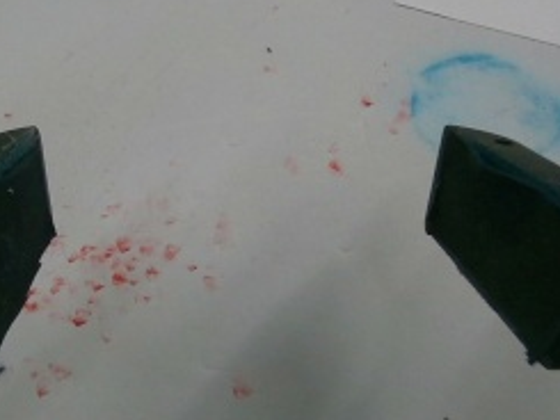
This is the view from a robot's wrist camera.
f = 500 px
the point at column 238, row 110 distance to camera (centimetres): 18.3
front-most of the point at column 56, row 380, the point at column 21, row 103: point at column 56, row 380
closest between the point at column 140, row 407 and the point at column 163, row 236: point at column 140, row 407
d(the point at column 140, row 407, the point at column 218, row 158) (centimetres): 8.3
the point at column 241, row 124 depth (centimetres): 17.9
